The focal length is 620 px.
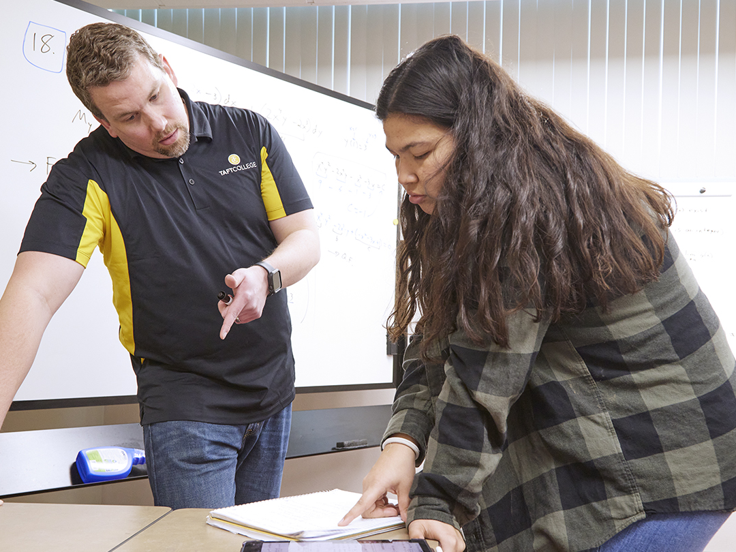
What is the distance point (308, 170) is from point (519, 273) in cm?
162

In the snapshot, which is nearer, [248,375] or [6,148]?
[248,375]

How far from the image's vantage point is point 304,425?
82.2 inches

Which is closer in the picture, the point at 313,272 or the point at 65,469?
the point at 65,469

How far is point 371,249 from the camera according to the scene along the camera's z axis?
2441 mm

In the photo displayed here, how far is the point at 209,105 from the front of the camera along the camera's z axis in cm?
141

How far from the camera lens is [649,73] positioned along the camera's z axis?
260 cm

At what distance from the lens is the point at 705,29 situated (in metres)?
2.56

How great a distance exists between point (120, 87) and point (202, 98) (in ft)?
2.63

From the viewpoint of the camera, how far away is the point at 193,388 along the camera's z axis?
121 centimetres

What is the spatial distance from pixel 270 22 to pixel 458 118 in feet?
7.16

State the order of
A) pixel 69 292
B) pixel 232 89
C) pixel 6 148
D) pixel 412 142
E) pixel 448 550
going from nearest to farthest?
pixel 448 550 < pixel 412 142 < pixel 69 292 < pixel 6 148 < pixel 232 89

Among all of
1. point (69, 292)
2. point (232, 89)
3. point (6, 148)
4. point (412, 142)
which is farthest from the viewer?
point (232, 89)

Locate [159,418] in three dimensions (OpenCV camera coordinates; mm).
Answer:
(-399, 274, 1182)

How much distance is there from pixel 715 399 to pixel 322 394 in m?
2.03

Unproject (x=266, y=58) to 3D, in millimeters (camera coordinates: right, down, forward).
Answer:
(-448, -963, 2730)

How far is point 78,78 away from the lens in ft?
3.91

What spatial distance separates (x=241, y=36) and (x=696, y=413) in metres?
2.52

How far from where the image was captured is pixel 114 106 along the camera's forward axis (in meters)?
1.18

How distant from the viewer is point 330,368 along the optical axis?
2.28 meters

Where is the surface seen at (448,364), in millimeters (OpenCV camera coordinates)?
(102, 113, 784)

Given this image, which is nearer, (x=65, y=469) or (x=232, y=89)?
(x=65, y=469)

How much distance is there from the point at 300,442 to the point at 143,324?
97 cm
